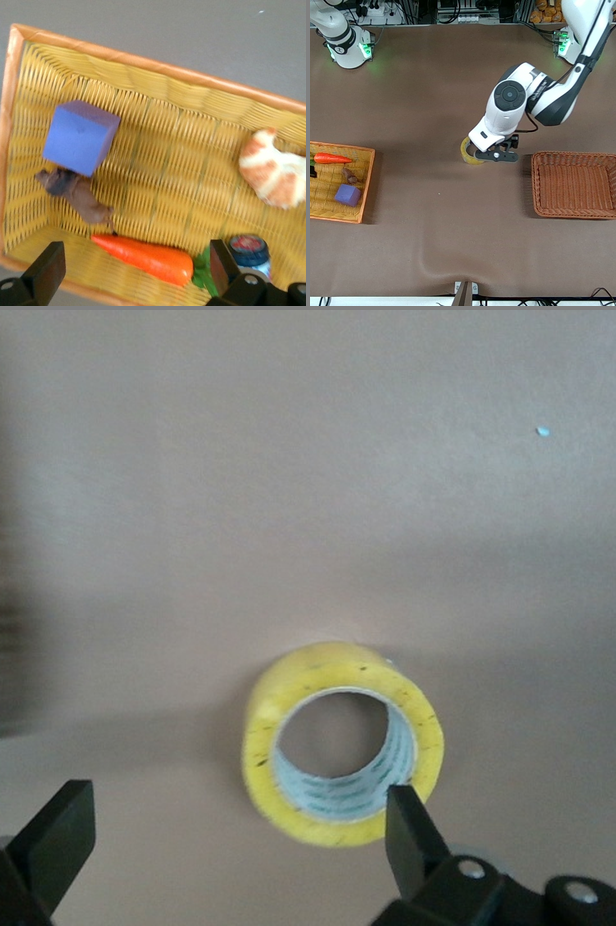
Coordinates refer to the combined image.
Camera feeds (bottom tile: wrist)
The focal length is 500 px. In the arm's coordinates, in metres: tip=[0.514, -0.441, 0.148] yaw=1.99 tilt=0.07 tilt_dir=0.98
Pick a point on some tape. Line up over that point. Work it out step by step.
Tape: at (343, 744)
Spot straight below the gripper: (246, 687)
Error right in the picture ≈ 0.061 m
Error up in the picture ≈ -0.040 m
Picture right, in the arm's axes = (cos(yaw), sin(yaw)) = (cos(1.99), sin(1.99)) = (-0.407, 0.913)
Picture up, in the arm's axes = (-sin(yaw), cos(yaw)) = (-0.913, -0.407)
Move = error right · picture right + error up · picture up = 0.061 · (-0.407, 0.913) + (-0.040) · (-0.913, -0.407) = (0.012, 0.072) m
Target = tip + move = (0.514, -0.441) + (0.012, 0.072) = (0.526, -0.369) m
Length of the move = √(0.012² + 0.072²) = 0.073 m
Lined up to begin with (within 0.02 m)? 0.073 ≥ 0.02, so no
